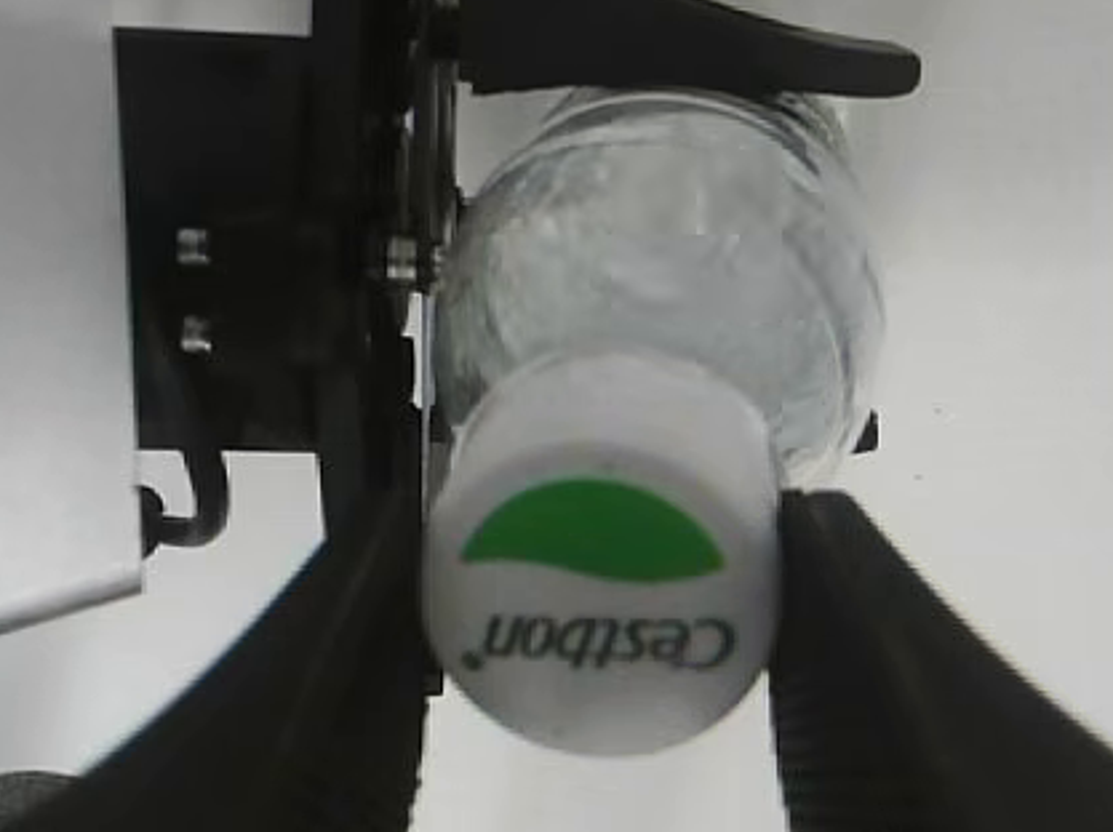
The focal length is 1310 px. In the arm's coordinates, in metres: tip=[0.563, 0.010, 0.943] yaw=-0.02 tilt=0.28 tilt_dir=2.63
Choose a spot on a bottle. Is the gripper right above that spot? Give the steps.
Bottle: at (660, 310)
Spot straight below the gripper: (604, 588)
Error right in the picture ≈ -0.003 m
Error up in the picture ≈ 0.014 m
Picture right, in the arm's axes = (cos(yaw), sin(yaw)) = (cos(-0.02), sin(-0.02)) = (1.000, -0.020)
Picture up, in the arm's axes = (-sin(yaw), cos(yaw)) = (0.020, 1.000)
Move = error right · picture right + error up · picture up = -0.003 · (1.000, -0.020) + 0.014 · (0.020, 1.000) = (-0.003, 0.014) m
Target = tip + move = (0.563, 0.010) + (-0.003, 0.014) = (0.560, 0.024) m
Length of the move = √((-0.003)² + 0.014²) = 0.014 m
Lined up (within 0.02 m)? 0.014 < 0.02, so yes
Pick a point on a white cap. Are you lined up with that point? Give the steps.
White cap: at (601, 529)
Spot straight below the gripper: (604, 588)
Error right in the picture ≈ 0.003 m
Error up in the picture ≈ 0.012 m
Picture right, in the arm's axes = (cos(yaw), sin(yaw)) = (cos(-0.02), sin(-0.02)) = (1.000, -0.020)
Picture up, in the arm's axes = (-sin(yaw), cos(yaw)) = (0.020, 1.000)
Move = error right · picture right + error up · picture up = 0.003 · (1.000, -0.020) + 0.012 · (0.020, 1.000) = (0.003, 0.012) m
Target = tip + move = (0.563, 0.010) + (0.003, 0.012) = (0.566, 0.022) m
Length of the move = √(0.003² + 0.012²) = 0.012 m
Lined up (within 0.02 m)? 0.012 < 0.02, so yes
